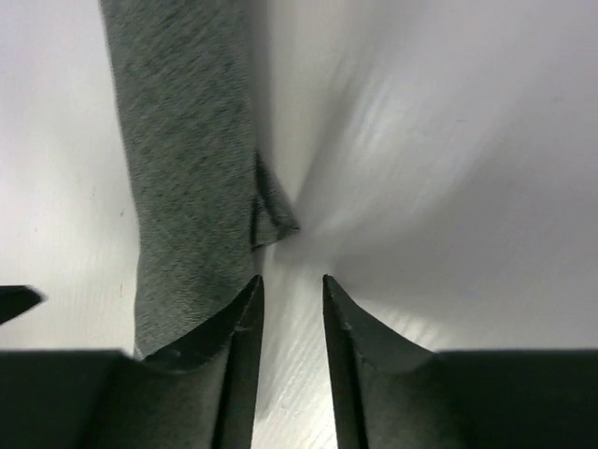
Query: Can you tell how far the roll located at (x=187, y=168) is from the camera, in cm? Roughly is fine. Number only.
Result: 14
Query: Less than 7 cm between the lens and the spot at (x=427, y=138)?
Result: No.
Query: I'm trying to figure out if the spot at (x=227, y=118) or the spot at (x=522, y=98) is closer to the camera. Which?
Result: spot at (x=522, y=98)
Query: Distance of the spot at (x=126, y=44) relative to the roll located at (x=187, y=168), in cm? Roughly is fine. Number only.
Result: 5
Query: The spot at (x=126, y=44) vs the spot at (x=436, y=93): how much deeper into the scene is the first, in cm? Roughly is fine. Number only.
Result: 2
